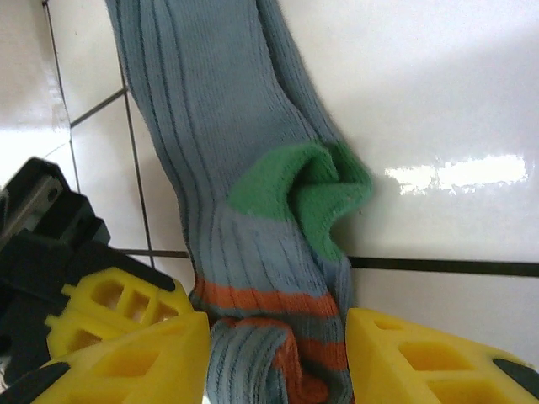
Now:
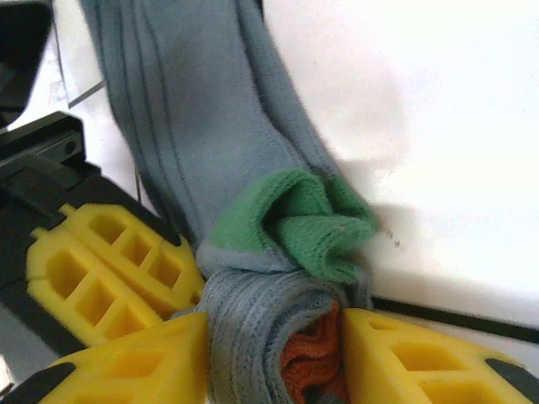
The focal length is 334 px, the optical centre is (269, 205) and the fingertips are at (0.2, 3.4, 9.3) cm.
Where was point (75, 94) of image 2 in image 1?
[78, 114]
